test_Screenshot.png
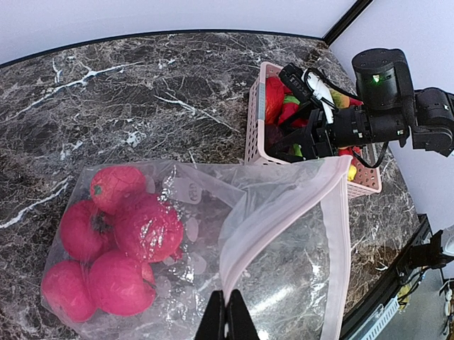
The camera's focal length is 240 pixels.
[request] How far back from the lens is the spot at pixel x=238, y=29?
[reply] It's 59.0 cm away.
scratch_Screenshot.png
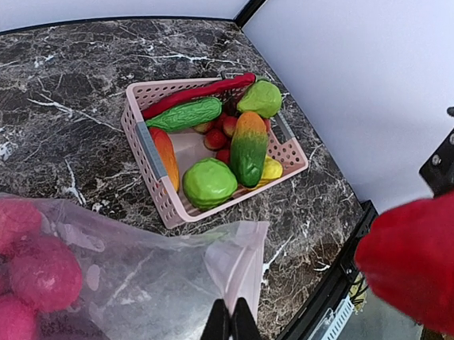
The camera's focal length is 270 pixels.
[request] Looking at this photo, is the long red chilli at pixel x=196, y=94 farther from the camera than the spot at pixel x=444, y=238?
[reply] yes
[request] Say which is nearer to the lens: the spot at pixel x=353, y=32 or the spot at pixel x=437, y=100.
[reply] It's the spot at pixel x=437, y=100.
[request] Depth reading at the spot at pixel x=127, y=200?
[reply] Roughly 36.9 cm.
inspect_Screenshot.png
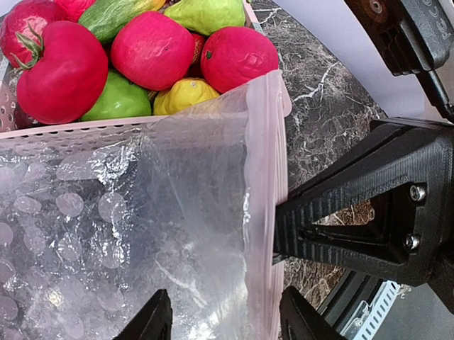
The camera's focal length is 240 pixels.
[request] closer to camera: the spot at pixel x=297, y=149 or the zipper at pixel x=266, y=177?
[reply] The zipper at pixel x=266, y=177 is closer to the camera.
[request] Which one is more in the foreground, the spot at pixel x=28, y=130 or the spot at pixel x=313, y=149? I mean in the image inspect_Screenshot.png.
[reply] That's the spot at pixel x=28, y=130.
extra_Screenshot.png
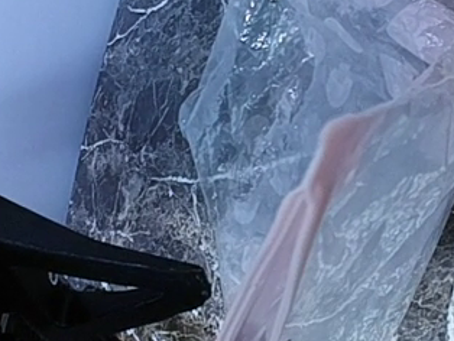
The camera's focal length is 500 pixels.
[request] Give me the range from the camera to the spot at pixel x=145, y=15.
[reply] Its depth is about 62.0 cm.
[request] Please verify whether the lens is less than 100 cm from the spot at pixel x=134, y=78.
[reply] yes
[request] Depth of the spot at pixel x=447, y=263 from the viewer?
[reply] Looks like 23.1 cm.
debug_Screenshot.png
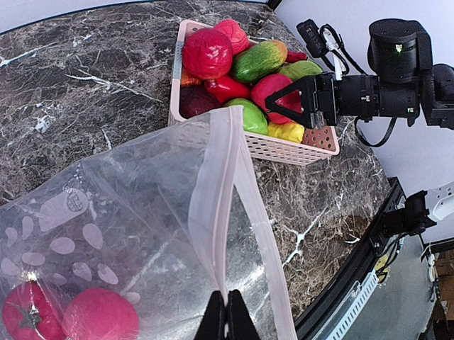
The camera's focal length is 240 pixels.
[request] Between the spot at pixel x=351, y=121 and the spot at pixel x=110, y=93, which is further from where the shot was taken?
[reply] The spot at pixel x=351, y=121, by depth.
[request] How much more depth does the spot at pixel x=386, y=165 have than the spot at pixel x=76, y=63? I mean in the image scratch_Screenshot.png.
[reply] Estimated 28.2 cm.
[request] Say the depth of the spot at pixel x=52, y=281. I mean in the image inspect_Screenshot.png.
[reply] Around 18.8 cm.
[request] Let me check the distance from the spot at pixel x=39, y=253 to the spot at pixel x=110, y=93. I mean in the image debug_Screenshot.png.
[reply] It's about 25.3 cm.
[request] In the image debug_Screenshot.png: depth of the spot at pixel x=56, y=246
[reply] That's 21.3 cm.
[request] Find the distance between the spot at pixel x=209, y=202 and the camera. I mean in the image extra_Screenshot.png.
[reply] The camera is 41.1 cm from the spot at pixel x=209, y=202.
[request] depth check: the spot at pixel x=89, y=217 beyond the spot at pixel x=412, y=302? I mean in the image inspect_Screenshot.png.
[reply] no
